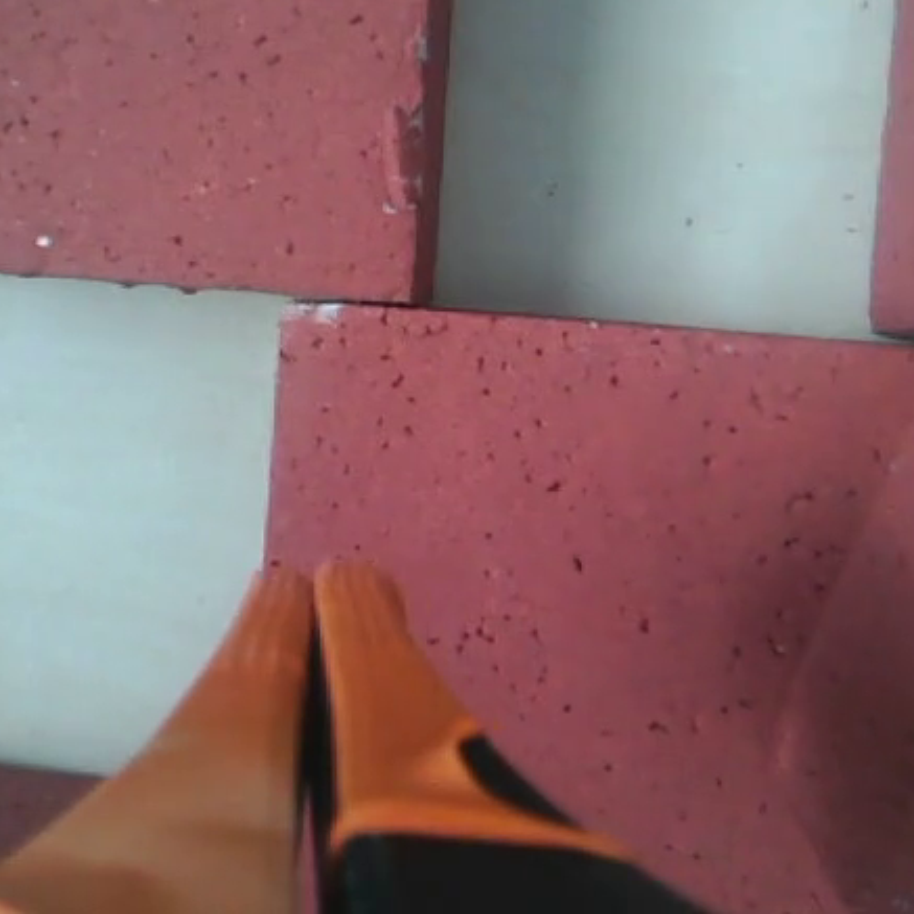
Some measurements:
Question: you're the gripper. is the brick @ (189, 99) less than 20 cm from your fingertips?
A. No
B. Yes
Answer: B. Yes

